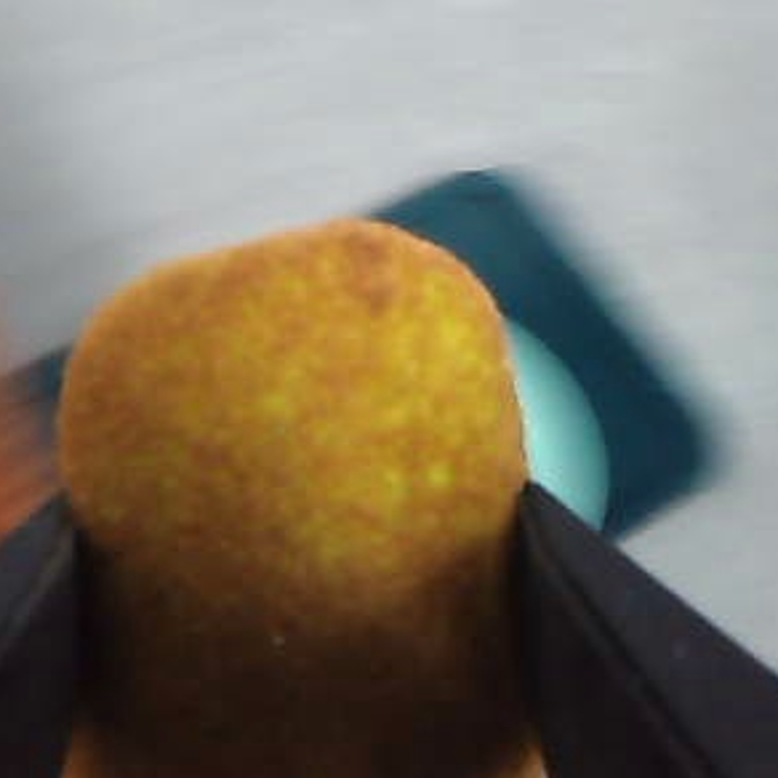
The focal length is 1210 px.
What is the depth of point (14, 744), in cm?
9.6
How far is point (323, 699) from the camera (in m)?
0.100
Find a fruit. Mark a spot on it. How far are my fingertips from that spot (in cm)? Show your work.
Where the fingertips would meet: at (315, 524), depth ≈ 12.3 cm
Fruit: at (294, 464), depth ≈ 10.0 cm
Forward = object depth − fingertip depth = 10.0 − 12.3 = -2.3 cm
Right of the fingertips ≈ -0.2 cm
Down from the fingertips ≈ -1.1 cm
Total distance = √(forward² + right² + down²) = √((-2.3)² + (-0.2)² + (-1.1)²) = 2.6 cm
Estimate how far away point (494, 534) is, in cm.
10.8
